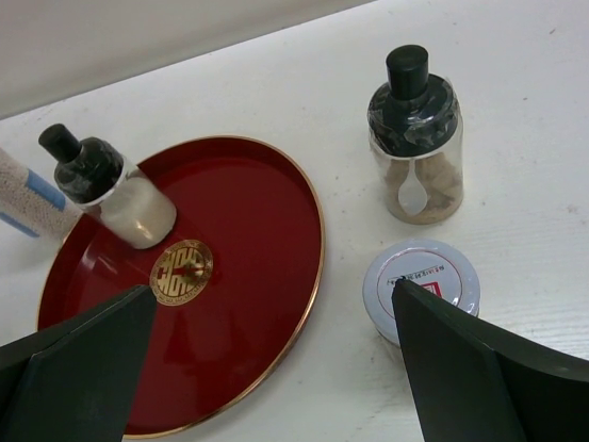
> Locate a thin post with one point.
This image doesn't seem to have a thin post in it.
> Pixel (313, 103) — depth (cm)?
~47.0 cm
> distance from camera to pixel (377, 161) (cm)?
~30.9 cm
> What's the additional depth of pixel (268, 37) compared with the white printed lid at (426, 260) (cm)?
~33.8 cm
